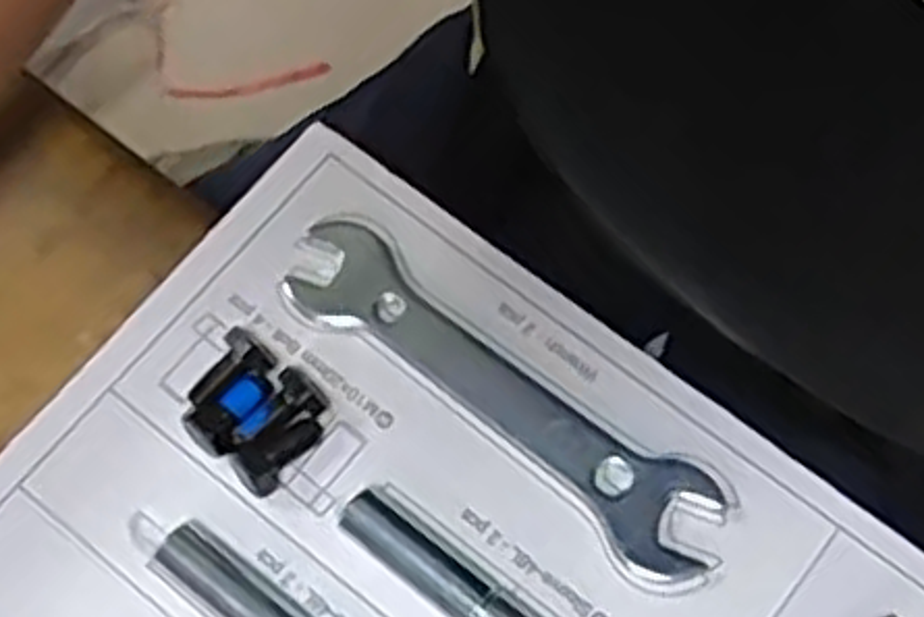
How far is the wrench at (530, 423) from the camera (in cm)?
36.9
